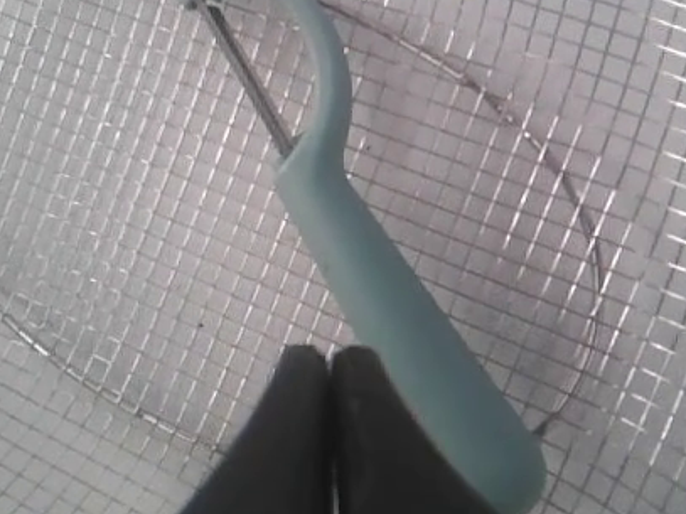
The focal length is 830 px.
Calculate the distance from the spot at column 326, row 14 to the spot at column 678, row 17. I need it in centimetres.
8.6 centimeters
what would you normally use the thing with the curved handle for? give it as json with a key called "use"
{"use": "peeling fruit and vegetables"}
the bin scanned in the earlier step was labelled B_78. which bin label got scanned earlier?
the bin scanned earlier was labelled B_78.
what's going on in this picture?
a dark gripper is reaching toward a pale teal handled tool with a metal piece at one end, lying on wire mesh.
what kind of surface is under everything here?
a silvery wire mesh
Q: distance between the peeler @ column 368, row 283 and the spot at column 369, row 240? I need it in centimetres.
1.1 centimeters
